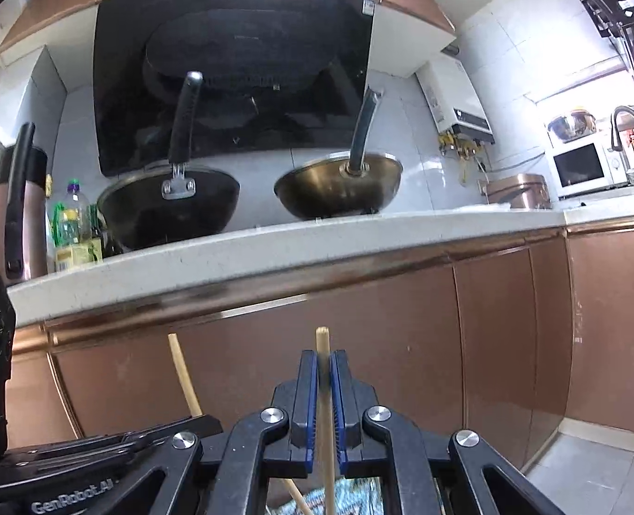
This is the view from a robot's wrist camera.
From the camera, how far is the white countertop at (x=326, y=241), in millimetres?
331 mm
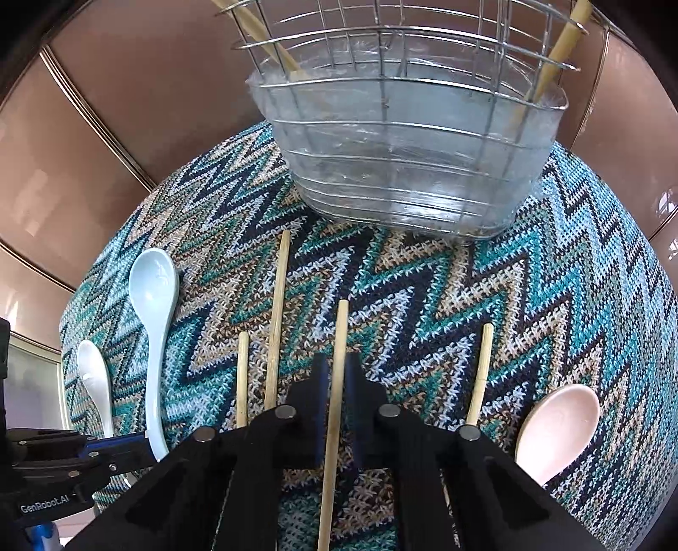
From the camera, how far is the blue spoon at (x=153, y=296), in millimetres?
145 mm
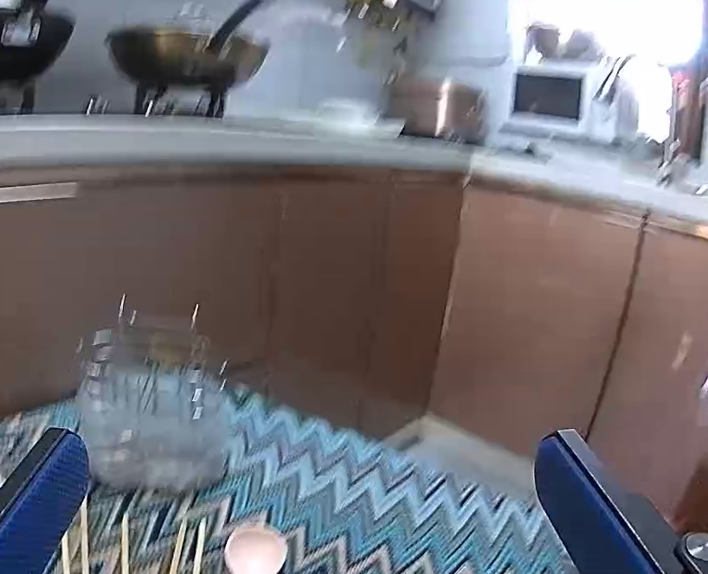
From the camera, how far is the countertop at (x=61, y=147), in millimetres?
518 mm
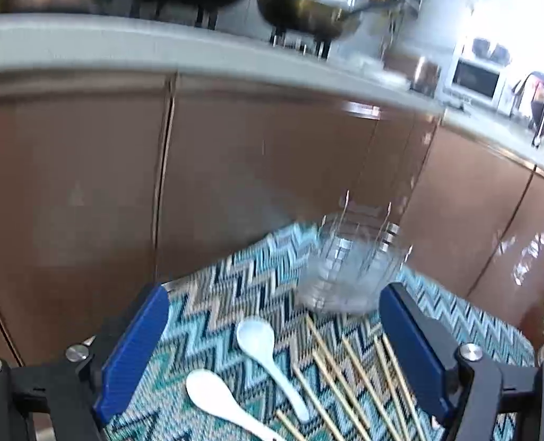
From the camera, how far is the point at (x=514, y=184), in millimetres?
999 mm
